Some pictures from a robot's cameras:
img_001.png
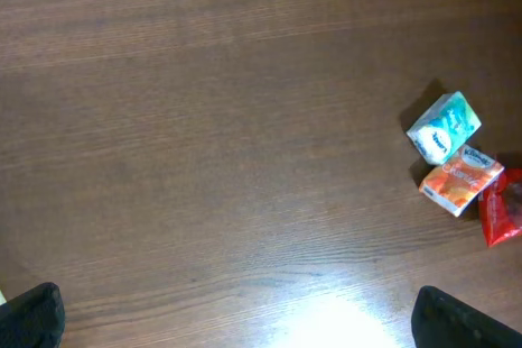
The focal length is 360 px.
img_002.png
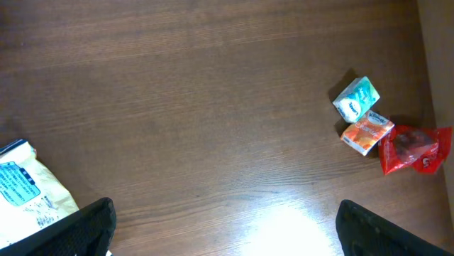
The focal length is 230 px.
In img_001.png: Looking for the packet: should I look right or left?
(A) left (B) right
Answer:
(B) right
